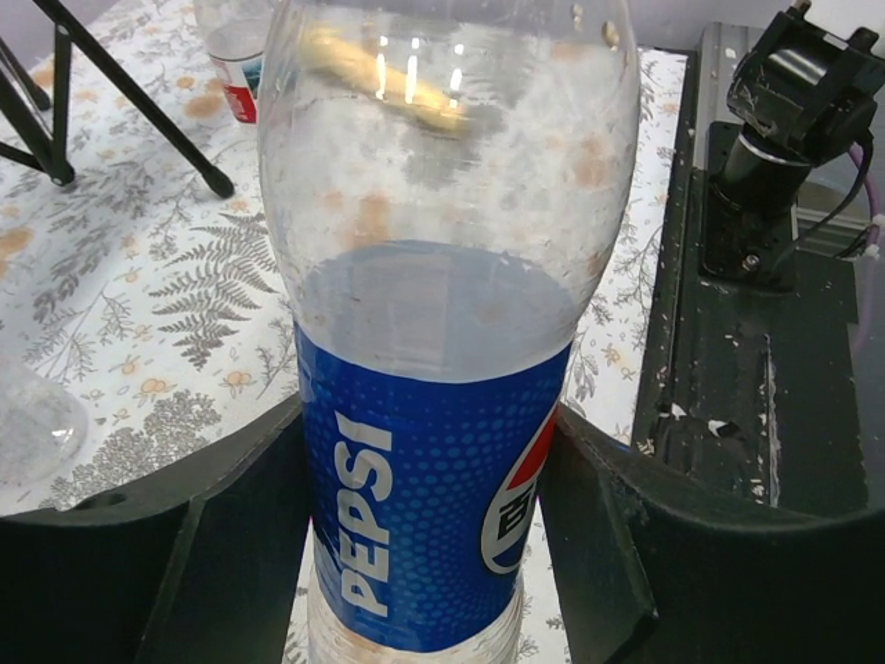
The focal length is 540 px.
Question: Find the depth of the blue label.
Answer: 9.4 cm

